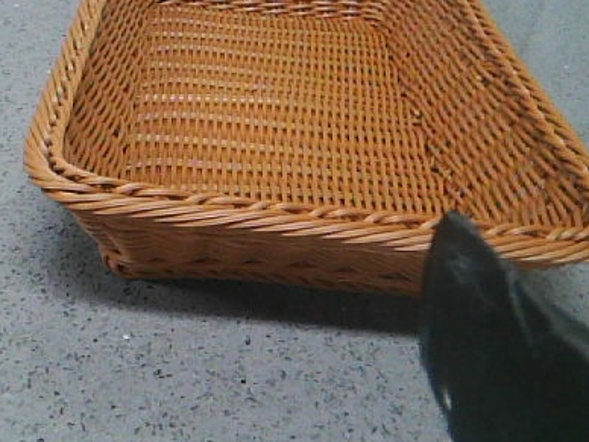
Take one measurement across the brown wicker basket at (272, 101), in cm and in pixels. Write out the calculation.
Actual size ≈ 24.1 cm
Edge pixels: (45, 91), (563, 121)
Size in the image = √((563 − 45)² + (121 − 91)²) = 519 px
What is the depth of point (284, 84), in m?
0.469
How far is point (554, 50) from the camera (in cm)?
58.0
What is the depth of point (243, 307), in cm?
32.1
